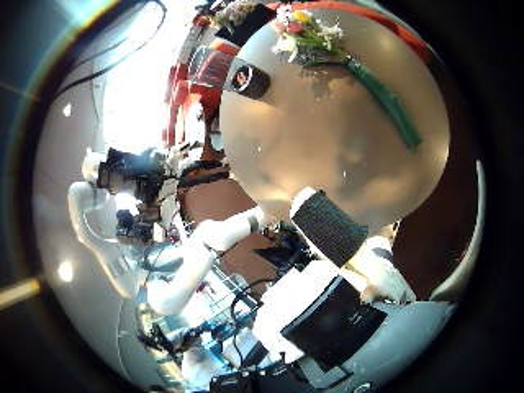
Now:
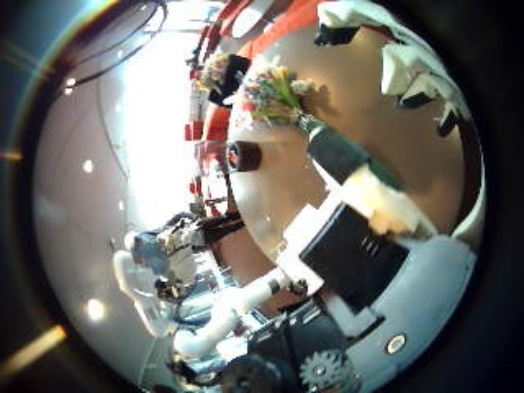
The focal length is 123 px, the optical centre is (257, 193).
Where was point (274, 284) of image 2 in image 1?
[253, 221]
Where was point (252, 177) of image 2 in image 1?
[251, 107]
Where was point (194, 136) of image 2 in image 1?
[178, 77]
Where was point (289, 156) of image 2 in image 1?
[301, 89]
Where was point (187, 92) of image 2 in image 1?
[185, 34]
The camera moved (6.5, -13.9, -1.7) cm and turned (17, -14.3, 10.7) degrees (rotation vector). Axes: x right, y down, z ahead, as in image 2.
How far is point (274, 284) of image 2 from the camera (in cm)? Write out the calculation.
Match in image 1: (253, 221)
Lens distortion: too large to triangulate
Depth by eye ≈ 43.6 cm
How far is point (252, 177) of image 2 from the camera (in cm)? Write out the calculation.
Match in image 1: (251, 107)
Lens distortion: too large to triangulate
Depth by eye ≈ 53.4 cm
